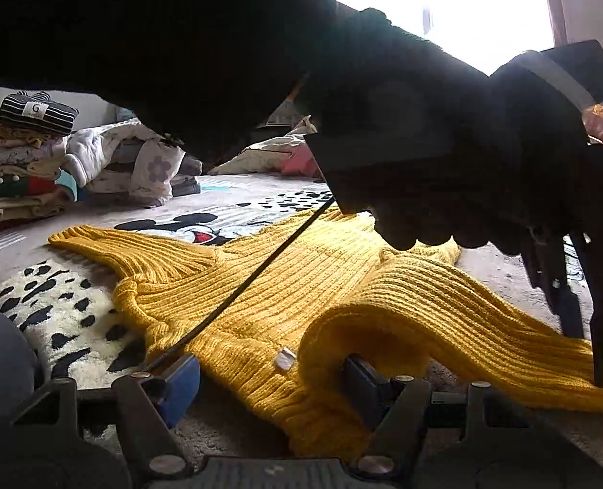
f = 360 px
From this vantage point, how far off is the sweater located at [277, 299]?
about 24.8 cm
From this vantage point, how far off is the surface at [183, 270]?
about 28.4 cm
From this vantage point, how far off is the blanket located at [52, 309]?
about 24.2 cm
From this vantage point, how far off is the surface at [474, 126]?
about 13.4 cm
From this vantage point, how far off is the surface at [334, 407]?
about 13.6 cm
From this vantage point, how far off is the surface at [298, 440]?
about 13.3 cm
